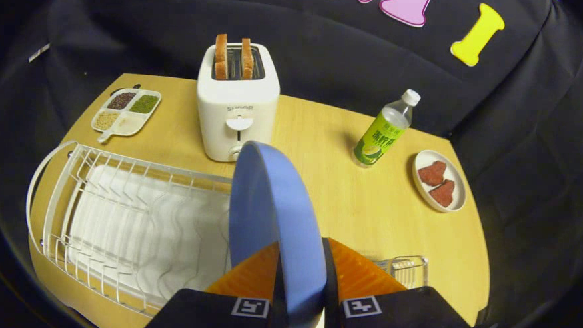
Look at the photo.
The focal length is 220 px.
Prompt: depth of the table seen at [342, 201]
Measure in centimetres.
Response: 39.0 cm

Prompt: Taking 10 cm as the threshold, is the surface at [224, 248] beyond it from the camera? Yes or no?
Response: yes

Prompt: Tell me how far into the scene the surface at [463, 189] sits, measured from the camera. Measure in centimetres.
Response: 45.9 cm

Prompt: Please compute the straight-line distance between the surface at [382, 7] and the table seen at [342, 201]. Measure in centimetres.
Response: 52.6 cm

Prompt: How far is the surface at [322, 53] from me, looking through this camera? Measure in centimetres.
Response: 49.2 cm

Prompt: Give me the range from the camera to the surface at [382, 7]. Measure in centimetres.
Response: 35.7 cm

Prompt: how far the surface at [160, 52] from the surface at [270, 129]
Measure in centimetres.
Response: 45.4 cm

